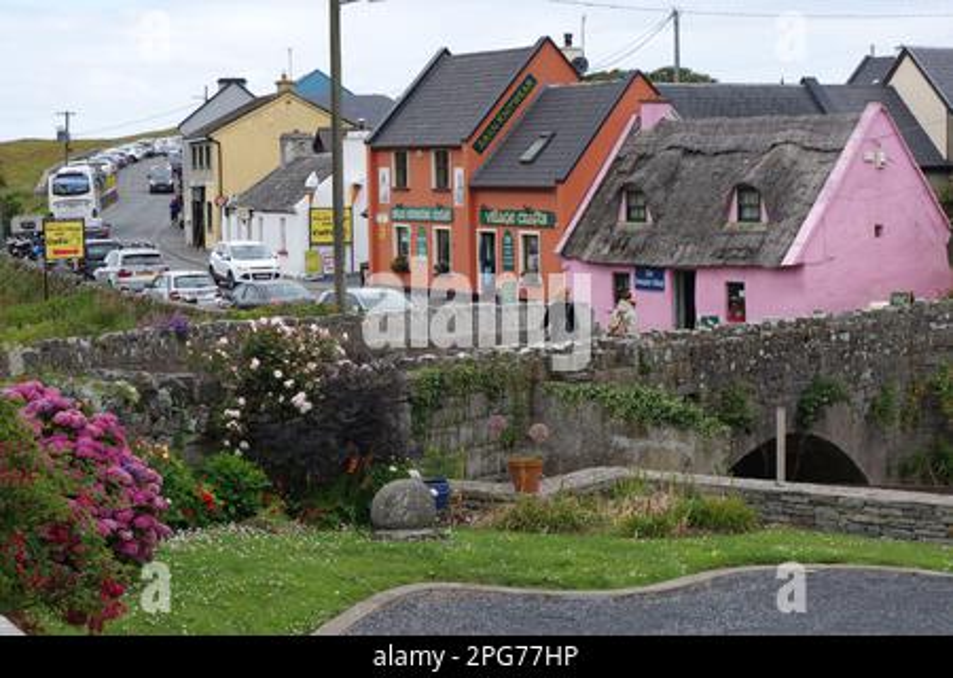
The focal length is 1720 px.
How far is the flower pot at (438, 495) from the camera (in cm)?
1762.5
